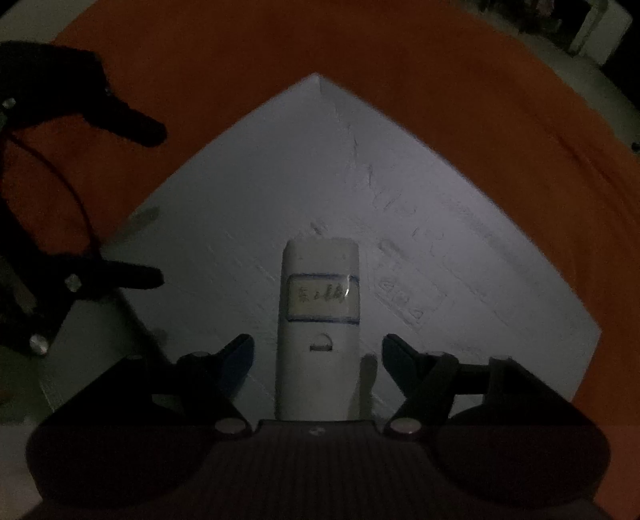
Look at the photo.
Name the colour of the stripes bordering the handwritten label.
Blue
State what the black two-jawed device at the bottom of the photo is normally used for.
Gripping and picking up objects
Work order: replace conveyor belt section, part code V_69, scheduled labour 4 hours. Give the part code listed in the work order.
The part code listed is V_69.
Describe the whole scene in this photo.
In a dimly lit setting, a pale cylindrical object with a handwritten label lies on a light, slightly wrinkled sheet on top of an orange surface. The dark jaws of a gripper reach in from the bottom edge, and another dark mechanical gripper is visible at the left.
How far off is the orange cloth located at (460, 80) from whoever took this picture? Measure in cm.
31.3cm
